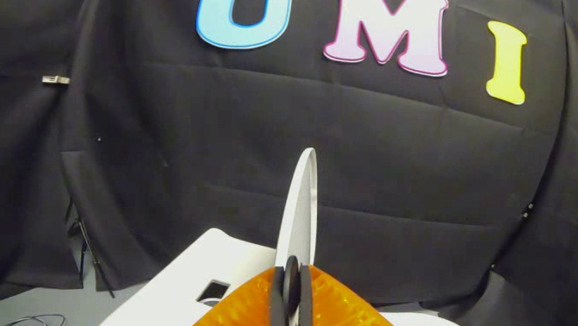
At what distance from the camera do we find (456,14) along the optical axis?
64.1 cm

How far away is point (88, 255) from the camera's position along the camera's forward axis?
3.525ft

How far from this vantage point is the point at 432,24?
65.9cm

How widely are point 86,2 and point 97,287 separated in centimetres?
150.6

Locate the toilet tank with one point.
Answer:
(175, 291)

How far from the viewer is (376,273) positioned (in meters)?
0.862

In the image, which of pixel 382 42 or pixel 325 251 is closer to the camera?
pixel 382 42

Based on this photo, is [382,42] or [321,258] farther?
[321,258]

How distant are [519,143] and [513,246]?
19.04 inches

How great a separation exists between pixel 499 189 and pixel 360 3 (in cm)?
79.6

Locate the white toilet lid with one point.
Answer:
[299, 205]

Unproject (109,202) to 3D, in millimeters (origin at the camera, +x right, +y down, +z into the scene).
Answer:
(-729, 187, 976)

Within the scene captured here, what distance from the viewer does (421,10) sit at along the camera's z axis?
65.7 cm

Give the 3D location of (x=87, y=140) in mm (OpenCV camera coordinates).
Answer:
(-792, -97, 903)

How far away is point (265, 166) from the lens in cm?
82.0

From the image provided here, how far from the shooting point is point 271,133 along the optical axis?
2.606 feet

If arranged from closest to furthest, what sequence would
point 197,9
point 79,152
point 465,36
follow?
point 465,36
point 197,9
point 79,152

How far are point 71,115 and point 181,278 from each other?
3.084 feet

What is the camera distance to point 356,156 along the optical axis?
77.0 centimetres
